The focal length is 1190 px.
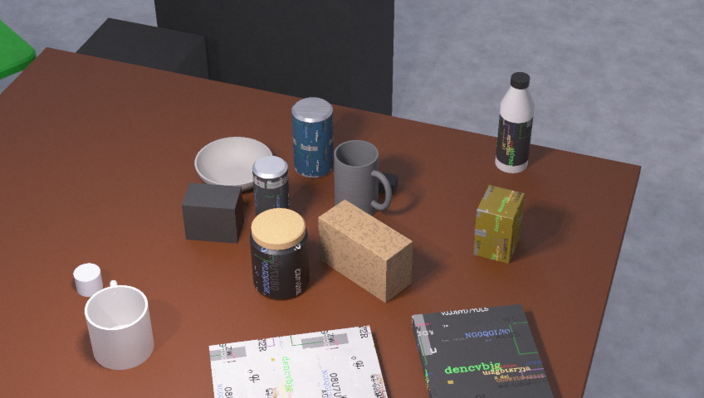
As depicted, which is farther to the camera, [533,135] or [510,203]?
[533,135]

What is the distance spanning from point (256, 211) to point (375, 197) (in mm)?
193

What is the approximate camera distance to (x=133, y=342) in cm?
162.5

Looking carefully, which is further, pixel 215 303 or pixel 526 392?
pixel 215 303

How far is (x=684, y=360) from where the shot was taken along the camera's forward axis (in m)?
2.726

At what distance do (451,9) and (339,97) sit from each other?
110.8cm

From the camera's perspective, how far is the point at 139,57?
8.973 feet

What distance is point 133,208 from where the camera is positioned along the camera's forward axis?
191.0cm

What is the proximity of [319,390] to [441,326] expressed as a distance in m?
0.205

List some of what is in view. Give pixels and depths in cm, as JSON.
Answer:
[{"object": "box", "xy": [365, 250], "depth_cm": 171.6}, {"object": "bowl", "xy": [230, 161], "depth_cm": 199.1}]

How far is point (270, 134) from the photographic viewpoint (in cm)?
205.8

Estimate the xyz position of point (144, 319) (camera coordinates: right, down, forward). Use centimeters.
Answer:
(-28.2, 16.4, 162.5)

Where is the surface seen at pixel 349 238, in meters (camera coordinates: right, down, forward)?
(-0.004, 0.057, 1.731)

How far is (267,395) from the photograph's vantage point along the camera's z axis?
5.218ft

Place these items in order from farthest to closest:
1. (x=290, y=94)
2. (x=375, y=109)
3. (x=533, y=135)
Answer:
1. (x=533, y=135)
2. (x=375, y=109)
3. (x=290, y=94)

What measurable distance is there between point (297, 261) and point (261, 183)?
139 mm

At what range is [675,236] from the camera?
9.998 feet

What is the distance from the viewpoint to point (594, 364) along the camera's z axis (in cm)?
271.8
